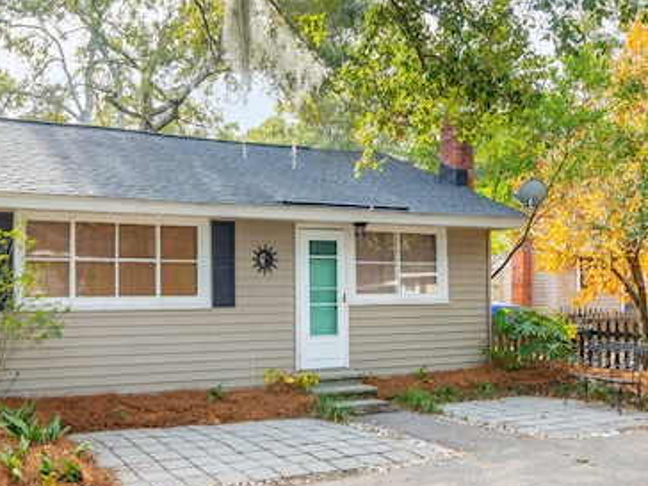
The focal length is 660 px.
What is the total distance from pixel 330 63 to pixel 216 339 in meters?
8.26

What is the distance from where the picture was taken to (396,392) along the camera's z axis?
8776 millimetres

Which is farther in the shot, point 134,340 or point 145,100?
point 145,100

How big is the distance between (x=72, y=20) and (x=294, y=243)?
44.9 ft

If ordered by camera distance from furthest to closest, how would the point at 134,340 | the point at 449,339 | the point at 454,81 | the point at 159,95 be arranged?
1. the point at 159,95
2. the point at 449,339
3. the point at 134,340
4. the point at 454,81

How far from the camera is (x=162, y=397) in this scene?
7.49 meters

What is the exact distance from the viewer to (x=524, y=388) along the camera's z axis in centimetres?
974

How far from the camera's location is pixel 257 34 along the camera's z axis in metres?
6.36

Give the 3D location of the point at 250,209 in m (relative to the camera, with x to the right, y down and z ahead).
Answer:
(-0.89, -0.40, 7.90)

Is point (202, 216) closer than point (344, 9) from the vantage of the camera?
Yes

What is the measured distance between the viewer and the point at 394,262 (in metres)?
9.76

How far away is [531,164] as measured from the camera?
43.6 feet

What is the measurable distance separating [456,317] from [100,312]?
5353 millimetres

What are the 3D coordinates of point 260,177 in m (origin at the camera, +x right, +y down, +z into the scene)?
(-0.90, -0.91, 9.26)

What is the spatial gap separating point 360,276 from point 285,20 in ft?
13.3

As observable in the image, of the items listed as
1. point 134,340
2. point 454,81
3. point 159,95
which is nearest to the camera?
point 454,81

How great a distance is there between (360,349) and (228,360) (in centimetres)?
197

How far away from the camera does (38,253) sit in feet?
23.3

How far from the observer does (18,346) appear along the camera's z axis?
674 cm

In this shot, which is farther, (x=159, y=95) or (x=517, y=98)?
(x=159, y=95)

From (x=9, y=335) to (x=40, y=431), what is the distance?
5.27 ft

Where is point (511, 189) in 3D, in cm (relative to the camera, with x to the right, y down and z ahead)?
(388, -110, 1467)

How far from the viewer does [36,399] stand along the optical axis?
6.77 metres
